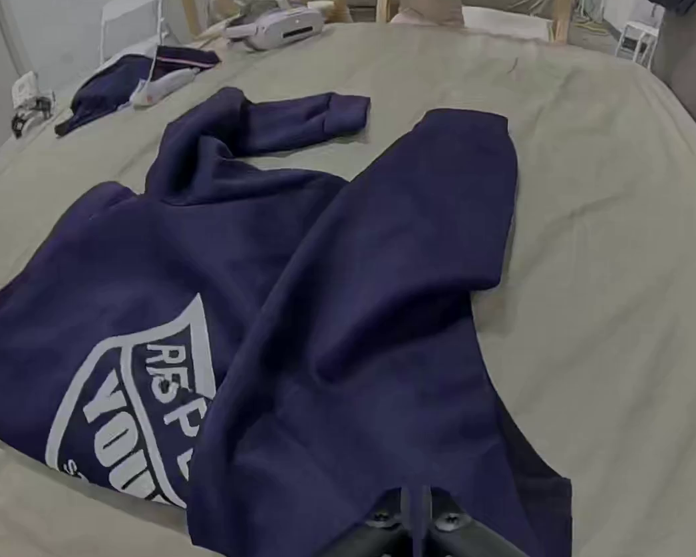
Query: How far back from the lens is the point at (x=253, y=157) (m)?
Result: Looks like 0.417 m.
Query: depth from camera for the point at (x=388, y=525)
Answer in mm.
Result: About 77 mm from the camera.
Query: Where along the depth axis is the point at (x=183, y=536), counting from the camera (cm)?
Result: I'd say 18.2 cm.
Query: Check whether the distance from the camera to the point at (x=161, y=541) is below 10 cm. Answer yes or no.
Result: No
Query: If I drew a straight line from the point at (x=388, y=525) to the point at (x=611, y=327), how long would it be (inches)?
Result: Looks like 8.9 in.
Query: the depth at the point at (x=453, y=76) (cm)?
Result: Depth: 52.0 cm.
